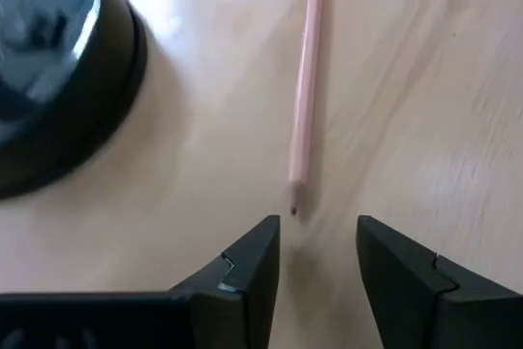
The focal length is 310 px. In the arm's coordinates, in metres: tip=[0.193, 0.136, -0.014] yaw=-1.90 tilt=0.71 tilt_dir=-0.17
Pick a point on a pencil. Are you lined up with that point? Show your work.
Pencil: at (305, 107)
Spot straight below the gripper: (324, 231)
Gap right in the image ≈ -0.006 m
Gap up in the image ≈ 0.050 m
Image right, in the arm's axes = (cos(yaw), sin(yaw)) = (cos(-1.90), sin(-1.90)) = (-0.323, -0.946)
Image up, in the arm's axes = (-sin(yaw), cos(yaw)) = (0.946, -0.323)
Move = gap right × image right + gap up × image up = -0.006 × (-0.323, -0.946) + 0.050 × (0.946, -0.323) = (0.049, -0.010) m
New position = tip + move = (0.193, 0.136) + (0.049, -0.010) = (0.242, 0.126) m
Length of the move = √(0.049² + (-0.010)²) = 0.050 m
Lined up (within 0.02 m)? 0.050 ≥ 0.02, so no
